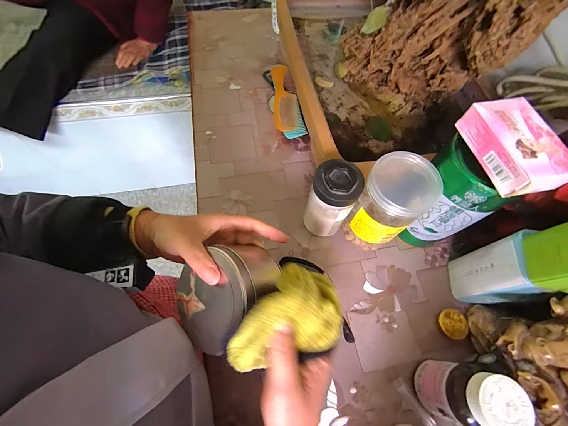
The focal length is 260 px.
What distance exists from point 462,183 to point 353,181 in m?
0.124

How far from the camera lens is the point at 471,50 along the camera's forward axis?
0.327 meters

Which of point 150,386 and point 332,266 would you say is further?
point 332,266

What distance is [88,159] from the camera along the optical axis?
1147 mm

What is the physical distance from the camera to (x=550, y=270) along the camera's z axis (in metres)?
0.254

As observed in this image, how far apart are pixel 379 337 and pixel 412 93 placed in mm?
404

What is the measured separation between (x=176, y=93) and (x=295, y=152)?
70.6cm

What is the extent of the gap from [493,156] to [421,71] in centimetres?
25.3

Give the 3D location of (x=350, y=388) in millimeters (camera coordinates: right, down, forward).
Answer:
(88, 232, 338)

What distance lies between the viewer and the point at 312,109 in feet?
1.438

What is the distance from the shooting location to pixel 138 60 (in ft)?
3.261

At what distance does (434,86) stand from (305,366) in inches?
17.65

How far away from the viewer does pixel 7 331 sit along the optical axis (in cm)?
16.4

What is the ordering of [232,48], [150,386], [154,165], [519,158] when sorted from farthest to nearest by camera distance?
[154,165] → [232,48] → [519,158] → [150,386]

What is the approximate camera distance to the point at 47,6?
86.2 cm

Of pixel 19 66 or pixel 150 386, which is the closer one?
pixel 150 386

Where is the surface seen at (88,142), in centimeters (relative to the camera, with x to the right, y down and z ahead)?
(-82.5, -29.7, 108.3)

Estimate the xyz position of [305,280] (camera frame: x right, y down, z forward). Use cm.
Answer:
(1.9, 6.2, 23.5)

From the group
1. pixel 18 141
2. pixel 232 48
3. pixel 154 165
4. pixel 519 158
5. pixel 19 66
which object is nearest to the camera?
pixel 519 158

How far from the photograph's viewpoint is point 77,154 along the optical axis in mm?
1114

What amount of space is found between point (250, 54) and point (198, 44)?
12.9 centimetres

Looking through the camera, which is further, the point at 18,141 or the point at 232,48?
the point at 18,141

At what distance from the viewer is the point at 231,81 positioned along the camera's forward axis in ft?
1.932
